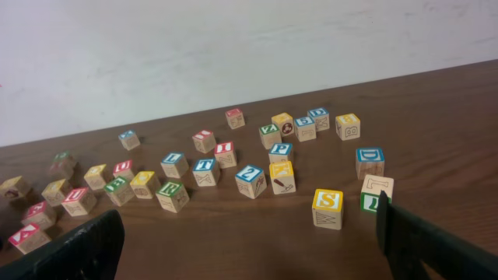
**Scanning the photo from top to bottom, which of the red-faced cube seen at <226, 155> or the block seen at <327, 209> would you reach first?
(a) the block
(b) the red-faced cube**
b

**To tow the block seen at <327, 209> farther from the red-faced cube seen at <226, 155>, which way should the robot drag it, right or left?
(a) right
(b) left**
a

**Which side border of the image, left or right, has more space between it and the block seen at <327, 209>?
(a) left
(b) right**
a

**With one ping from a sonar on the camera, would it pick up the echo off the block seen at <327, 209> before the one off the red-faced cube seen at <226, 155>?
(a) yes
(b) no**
a

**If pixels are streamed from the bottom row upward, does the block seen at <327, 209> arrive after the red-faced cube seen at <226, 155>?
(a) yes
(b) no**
b

